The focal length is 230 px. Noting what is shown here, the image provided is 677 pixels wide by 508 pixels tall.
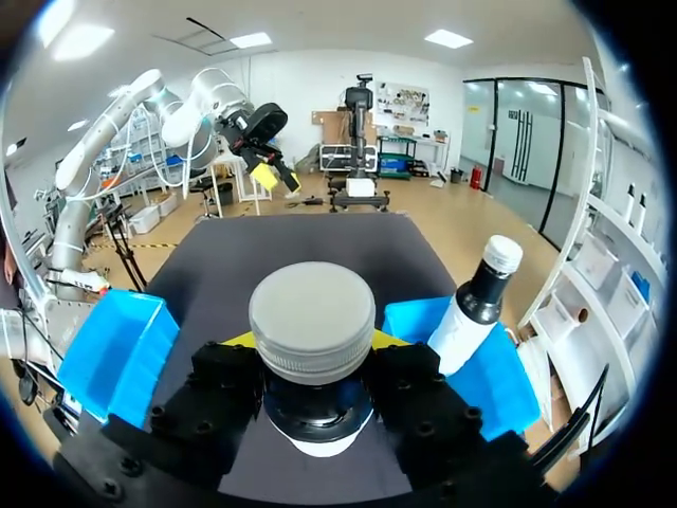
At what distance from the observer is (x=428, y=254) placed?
1.644 ft

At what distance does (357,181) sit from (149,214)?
2601 millimetres

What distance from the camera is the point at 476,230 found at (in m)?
2.174

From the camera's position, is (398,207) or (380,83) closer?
(398,207)

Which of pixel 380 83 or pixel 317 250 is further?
pixel 380 83

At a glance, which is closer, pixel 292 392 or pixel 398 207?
pixel 292 392

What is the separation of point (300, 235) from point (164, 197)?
3.099 metres

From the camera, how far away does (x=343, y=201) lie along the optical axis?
95.48 inches

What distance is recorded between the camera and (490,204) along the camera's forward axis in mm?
2850

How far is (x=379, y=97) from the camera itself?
3.421 meters

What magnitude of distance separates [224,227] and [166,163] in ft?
13.761

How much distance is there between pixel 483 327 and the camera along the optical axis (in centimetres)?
17.9

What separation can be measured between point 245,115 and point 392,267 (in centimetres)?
42.3

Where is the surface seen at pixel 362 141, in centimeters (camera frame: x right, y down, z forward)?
(39.5, -116.2, 222.7)

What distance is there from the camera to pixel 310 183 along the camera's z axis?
3369 mm

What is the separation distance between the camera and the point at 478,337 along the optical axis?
0.189 meters

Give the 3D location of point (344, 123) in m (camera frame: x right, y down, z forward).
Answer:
(0.307, -2.098, 3.352)

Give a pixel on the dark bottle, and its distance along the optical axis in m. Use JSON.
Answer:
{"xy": [475, 307], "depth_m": 0.183}

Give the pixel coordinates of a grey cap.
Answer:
[312,319]
